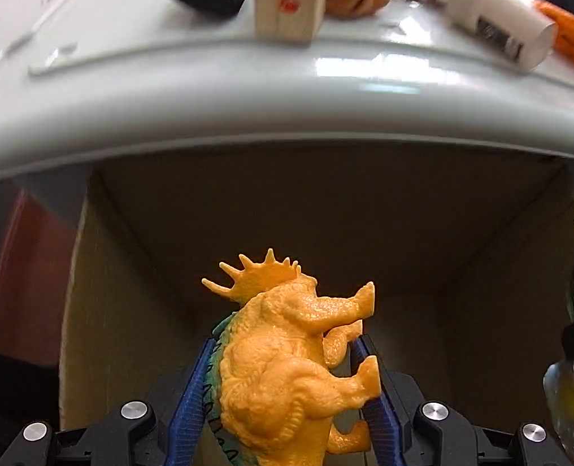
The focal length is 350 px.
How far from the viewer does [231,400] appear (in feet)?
0.259

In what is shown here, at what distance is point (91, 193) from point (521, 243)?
356 millimetres

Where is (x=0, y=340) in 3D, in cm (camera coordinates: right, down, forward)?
(-47.7, 16.5, 41.0)

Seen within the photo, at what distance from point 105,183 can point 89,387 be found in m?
0.124

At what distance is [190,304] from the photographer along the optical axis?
0.413 metres

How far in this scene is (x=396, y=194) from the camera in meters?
0.240

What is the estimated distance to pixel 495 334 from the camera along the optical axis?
32.4cm

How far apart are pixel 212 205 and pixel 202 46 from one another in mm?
108

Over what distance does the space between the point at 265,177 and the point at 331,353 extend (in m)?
0.139

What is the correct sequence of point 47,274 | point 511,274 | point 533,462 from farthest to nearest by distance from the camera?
point 47,274 > point 511,274 > point 533,462

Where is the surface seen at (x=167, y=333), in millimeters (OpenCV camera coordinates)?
(-118, 97, 317)

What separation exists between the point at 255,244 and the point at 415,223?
0.136 meters

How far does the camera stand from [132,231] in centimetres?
25.2

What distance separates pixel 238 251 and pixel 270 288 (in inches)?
7.39

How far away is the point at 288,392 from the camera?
77 millimetres

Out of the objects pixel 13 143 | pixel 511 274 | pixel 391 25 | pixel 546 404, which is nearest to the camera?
pixel 13 143

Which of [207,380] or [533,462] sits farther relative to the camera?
[207,380]

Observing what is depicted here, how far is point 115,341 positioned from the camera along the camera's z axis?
19.5cm

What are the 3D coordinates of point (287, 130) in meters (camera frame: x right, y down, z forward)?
(0.000, -0.047, 0.156)

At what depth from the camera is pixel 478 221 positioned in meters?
0.285

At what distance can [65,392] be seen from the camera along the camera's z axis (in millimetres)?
126

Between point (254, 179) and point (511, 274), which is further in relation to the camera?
point (511, 274)

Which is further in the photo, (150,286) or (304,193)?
(150,286)
